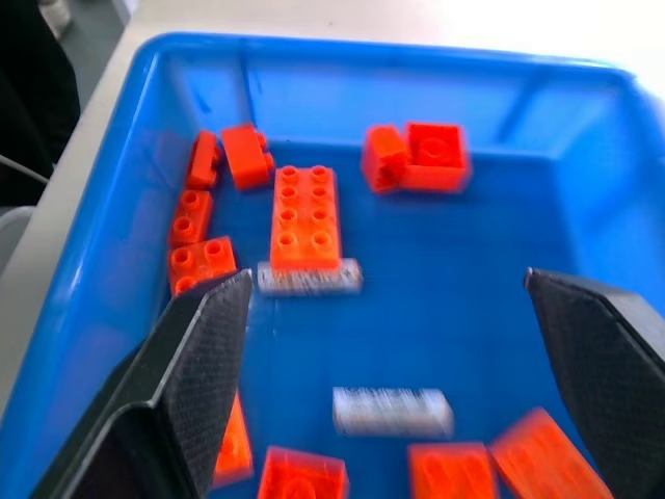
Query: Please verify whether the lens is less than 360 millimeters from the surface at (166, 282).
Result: yes
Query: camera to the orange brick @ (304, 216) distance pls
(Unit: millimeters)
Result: 198
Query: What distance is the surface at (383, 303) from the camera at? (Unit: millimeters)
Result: 193
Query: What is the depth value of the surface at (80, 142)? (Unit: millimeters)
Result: 244
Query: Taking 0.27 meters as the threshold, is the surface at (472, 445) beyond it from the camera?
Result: no
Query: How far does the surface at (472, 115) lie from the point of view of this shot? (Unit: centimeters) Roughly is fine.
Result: 22
